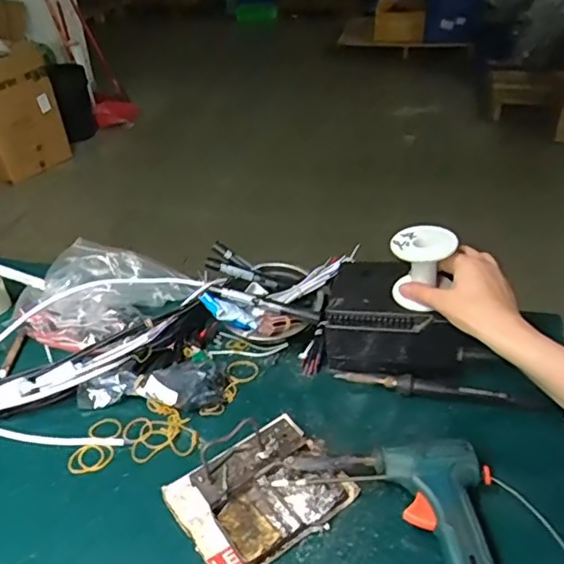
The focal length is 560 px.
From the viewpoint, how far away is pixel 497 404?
569mm

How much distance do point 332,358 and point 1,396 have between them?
36.9 cm

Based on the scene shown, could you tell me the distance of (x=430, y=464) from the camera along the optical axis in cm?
49.0

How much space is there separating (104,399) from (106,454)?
6.9 centimetres

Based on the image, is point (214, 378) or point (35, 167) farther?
point (35, 167)

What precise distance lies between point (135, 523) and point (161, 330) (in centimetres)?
22.4

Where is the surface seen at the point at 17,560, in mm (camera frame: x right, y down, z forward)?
(-235, 246, 494)

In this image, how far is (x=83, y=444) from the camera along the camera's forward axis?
57.5 centimetres

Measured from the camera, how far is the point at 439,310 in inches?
21.69

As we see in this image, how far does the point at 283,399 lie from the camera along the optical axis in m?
0.617

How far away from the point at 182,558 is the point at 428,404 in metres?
0.286

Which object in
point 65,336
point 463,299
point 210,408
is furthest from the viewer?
point 65,336

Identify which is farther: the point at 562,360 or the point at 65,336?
the point at 65,336

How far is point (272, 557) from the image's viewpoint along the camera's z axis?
18.74 inches

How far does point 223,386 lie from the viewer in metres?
0.621

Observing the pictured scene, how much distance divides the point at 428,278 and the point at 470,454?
0.613ft

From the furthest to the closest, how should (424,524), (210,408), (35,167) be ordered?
(35,167) → (210,408) → (424,524)

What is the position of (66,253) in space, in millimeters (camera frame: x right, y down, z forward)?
(-311, -41, 804)

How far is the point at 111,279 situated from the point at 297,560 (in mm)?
425

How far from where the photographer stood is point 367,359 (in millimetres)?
623

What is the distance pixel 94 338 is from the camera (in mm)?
683

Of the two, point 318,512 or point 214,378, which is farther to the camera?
point 214,378

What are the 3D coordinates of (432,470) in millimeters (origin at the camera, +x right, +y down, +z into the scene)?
(132, 165, 488)
